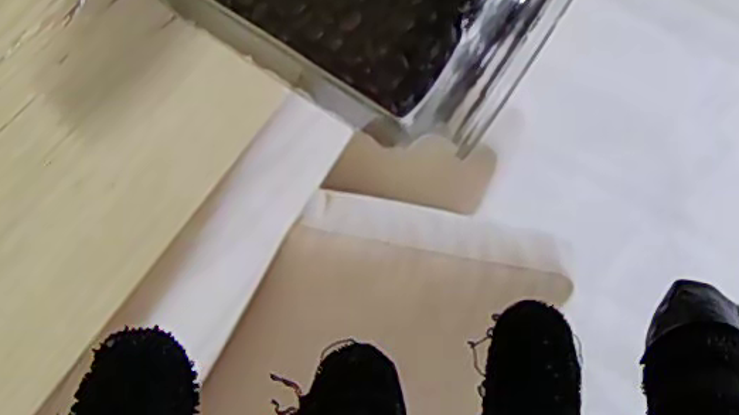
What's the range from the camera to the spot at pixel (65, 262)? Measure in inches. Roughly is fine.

I'd say 17 in.

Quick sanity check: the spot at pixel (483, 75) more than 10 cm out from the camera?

yes

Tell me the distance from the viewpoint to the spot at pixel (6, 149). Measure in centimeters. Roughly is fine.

I'd say 31 cm.

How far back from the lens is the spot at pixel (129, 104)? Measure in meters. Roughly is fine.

Approximately 0.38 m.

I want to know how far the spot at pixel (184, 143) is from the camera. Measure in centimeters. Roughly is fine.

It's 49 cm away.

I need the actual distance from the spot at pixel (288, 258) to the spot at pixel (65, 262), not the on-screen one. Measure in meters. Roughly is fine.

It's about 0.20 m.

